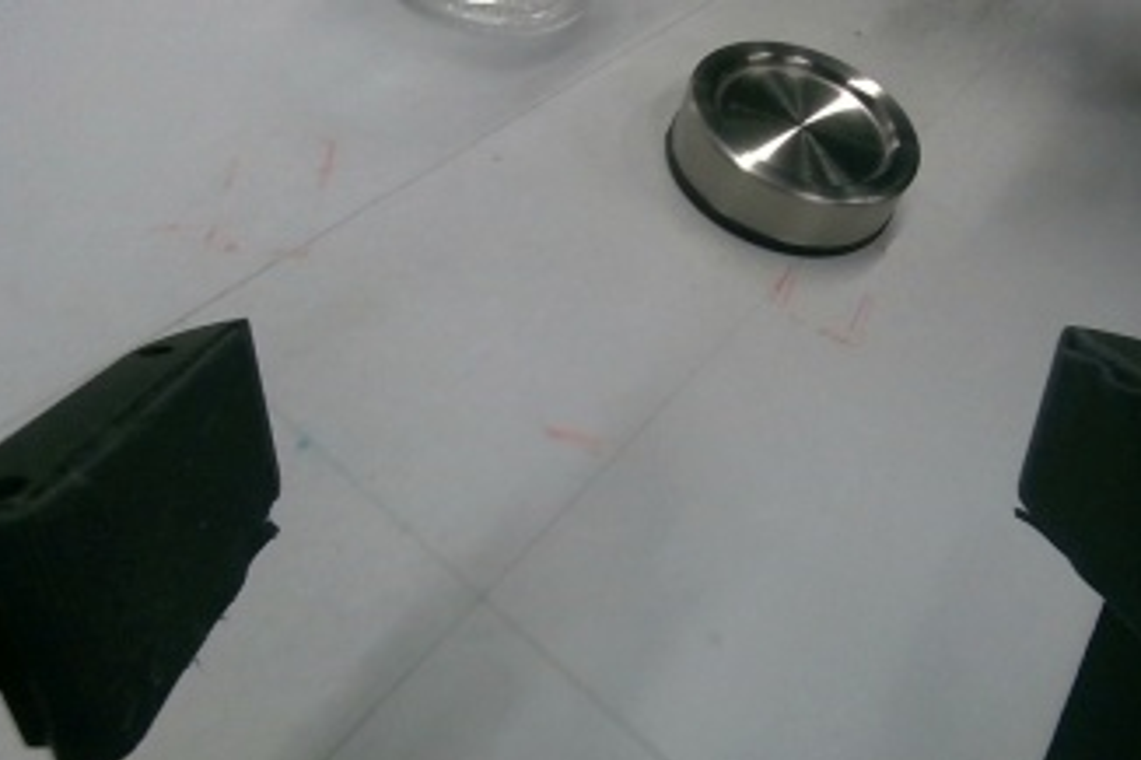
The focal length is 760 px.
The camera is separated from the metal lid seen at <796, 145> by 21.6 cm.
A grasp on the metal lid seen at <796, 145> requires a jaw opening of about 6.6 cm.
